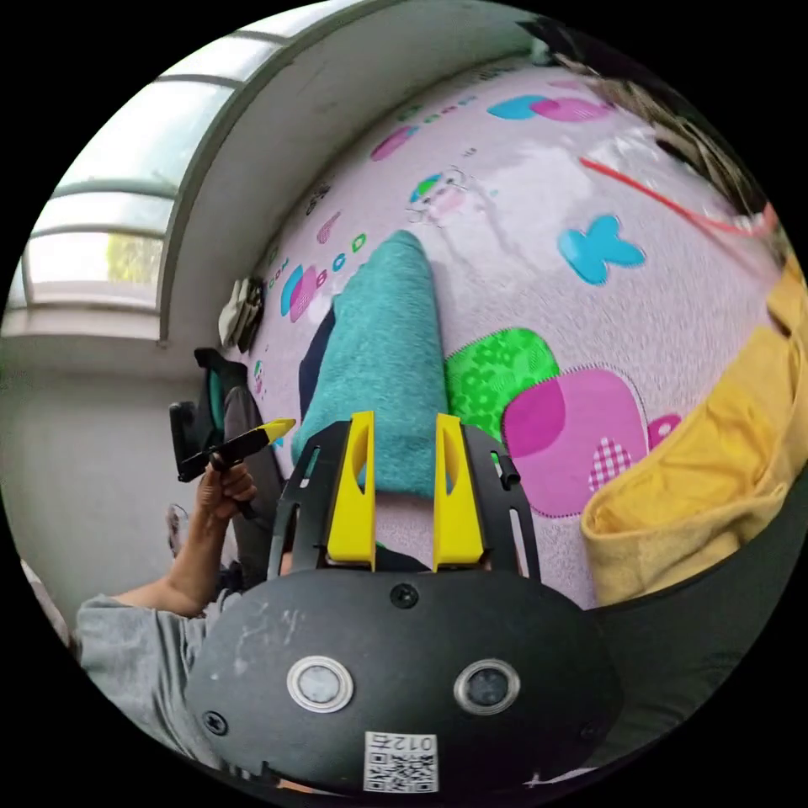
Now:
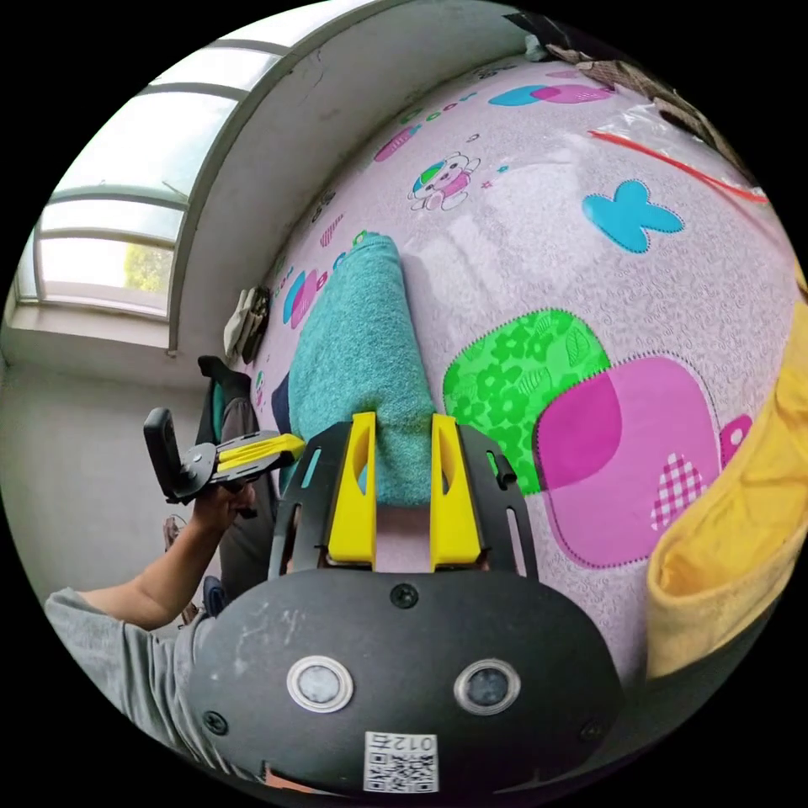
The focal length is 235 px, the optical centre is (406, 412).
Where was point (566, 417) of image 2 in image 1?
[525, 408]
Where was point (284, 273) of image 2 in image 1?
[279, 264]
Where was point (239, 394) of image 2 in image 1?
[237, 383]
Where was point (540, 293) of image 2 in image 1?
[513, 314]
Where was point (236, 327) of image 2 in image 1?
[233, 319]
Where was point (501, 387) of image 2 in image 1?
[478, 385]
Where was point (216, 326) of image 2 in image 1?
[208, 316]
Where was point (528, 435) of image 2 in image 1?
[497, 420]
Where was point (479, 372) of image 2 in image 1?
[463, 373]
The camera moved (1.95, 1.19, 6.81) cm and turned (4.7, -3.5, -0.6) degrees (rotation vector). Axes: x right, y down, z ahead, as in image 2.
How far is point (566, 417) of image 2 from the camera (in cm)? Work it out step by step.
In image 1: (525, 408)
Lens distortion: too large to triangulate
Depth by eye ~ 14.8 cm
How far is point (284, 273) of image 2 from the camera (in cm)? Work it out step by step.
In image 1: (279, 264)
Lens distortion: too large to triangulate
Depth by eye ~ 71.1 cm
